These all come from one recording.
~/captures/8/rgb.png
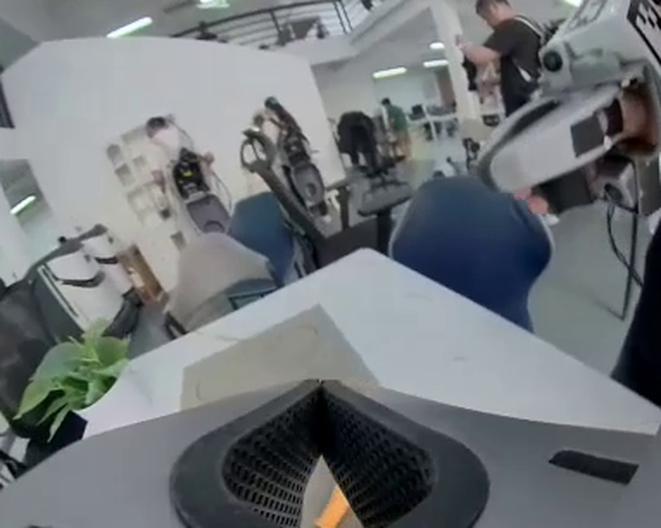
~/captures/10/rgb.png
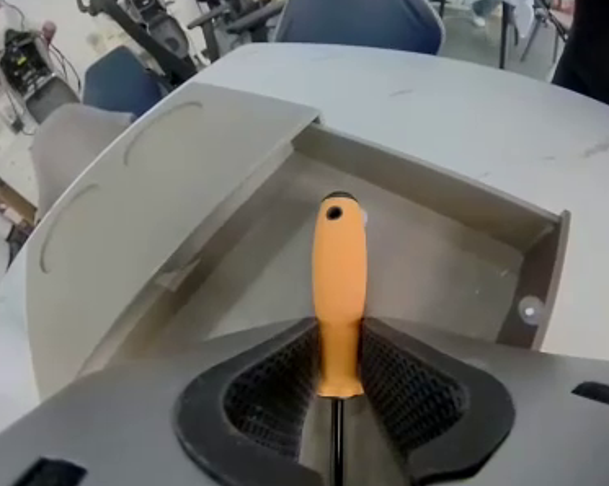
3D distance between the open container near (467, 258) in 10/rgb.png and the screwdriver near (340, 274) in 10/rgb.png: 0.07 metres
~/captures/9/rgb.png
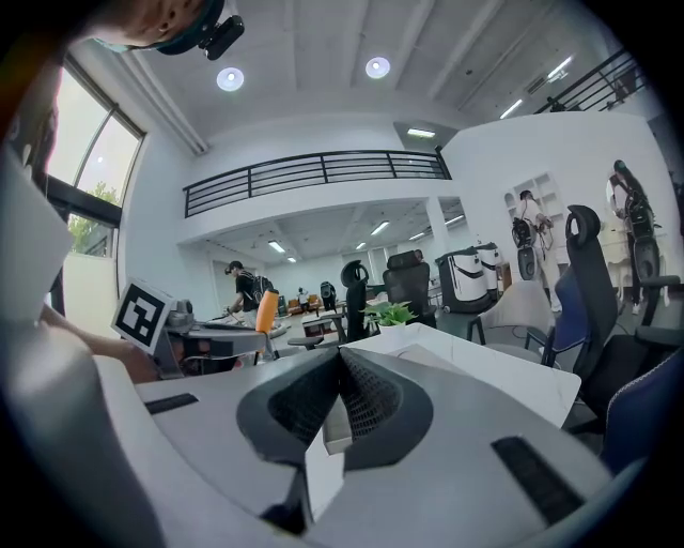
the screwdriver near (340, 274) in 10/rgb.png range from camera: 0.10 metres
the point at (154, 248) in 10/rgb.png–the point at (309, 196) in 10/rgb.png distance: 0.10 metres
